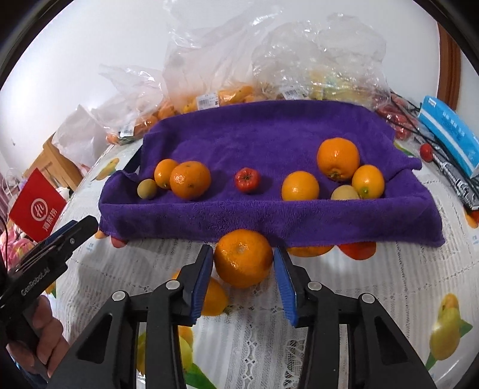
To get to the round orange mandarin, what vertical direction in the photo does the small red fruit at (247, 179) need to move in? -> down
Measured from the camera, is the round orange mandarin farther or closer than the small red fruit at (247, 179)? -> closer
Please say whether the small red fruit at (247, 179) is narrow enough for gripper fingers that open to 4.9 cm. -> yes
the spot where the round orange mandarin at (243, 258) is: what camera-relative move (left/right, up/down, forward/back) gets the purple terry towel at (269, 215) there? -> 1.8 cm left / 2.5 cm down / 1.6 cm back
